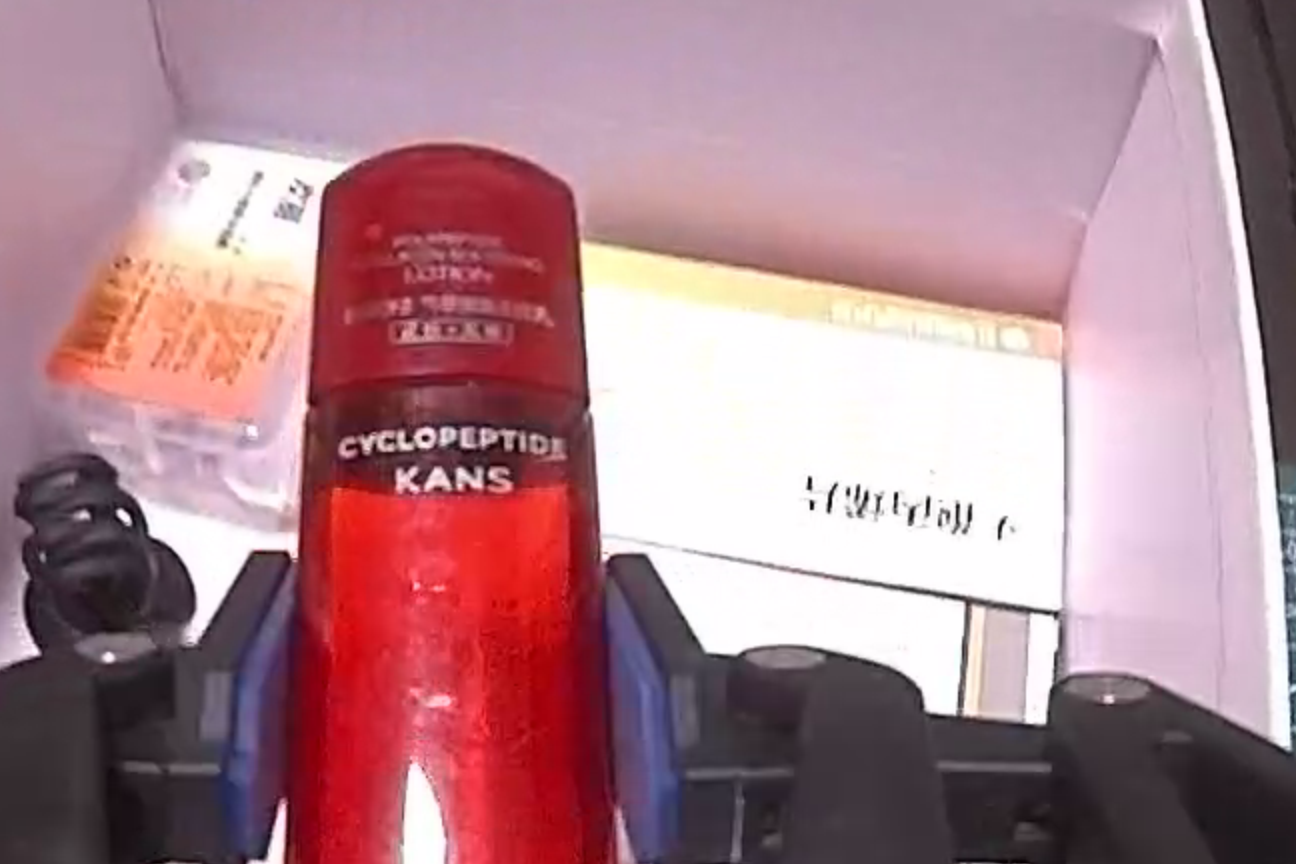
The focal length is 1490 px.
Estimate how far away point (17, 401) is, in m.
0.28
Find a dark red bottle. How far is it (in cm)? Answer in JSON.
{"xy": [453, 743], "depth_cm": 12.1}
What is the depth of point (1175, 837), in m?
0.07
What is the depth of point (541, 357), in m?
0.15
